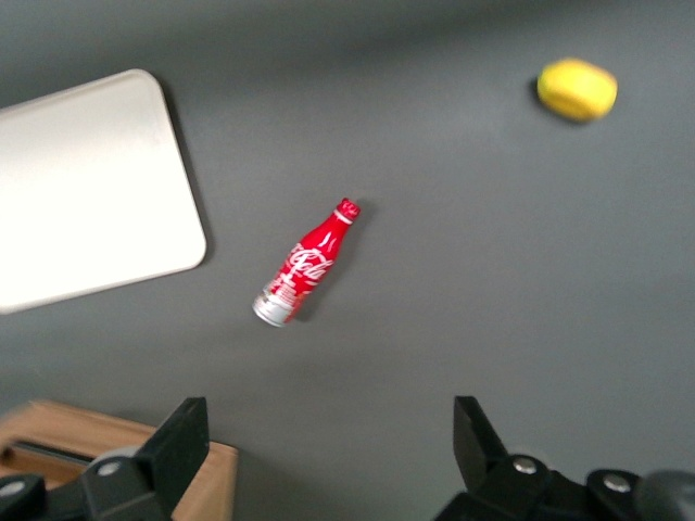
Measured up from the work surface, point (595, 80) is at 4.8 cm.
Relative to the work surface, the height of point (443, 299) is 0.0 cm.
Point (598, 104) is 4.4 cm above the work surface.
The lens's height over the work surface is 54.8 cm.
